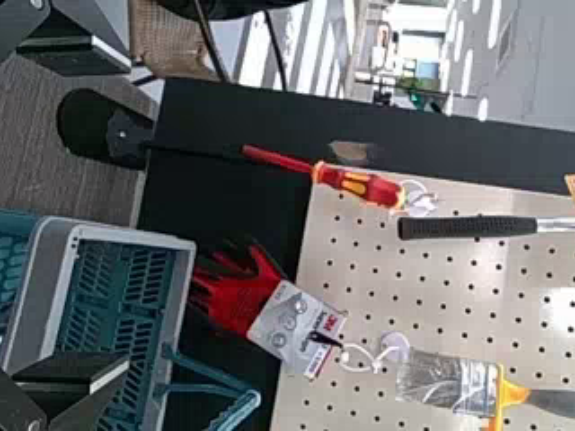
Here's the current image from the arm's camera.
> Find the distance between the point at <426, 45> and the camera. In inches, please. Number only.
176.7
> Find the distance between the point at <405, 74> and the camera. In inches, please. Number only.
177.7
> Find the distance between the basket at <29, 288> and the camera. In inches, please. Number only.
11.9
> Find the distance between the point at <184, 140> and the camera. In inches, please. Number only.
22.9
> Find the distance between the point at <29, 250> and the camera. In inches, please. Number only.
12.1
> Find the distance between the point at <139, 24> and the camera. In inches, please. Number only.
40.8
